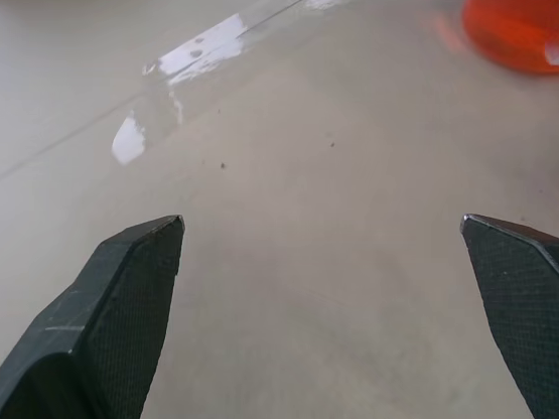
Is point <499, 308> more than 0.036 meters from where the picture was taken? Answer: yes
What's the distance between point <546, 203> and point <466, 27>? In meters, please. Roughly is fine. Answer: approx 0.12 meters
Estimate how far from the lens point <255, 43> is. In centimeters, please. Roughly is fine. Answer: 21 centimeters from the camera.
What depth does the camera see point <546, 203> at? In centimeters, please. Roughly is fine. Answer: The depth is 16 centimeters.
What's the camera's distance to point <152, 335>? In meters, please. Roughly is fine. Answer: That's 0.07 meters.
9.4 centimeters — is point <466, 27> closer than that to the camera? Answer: no
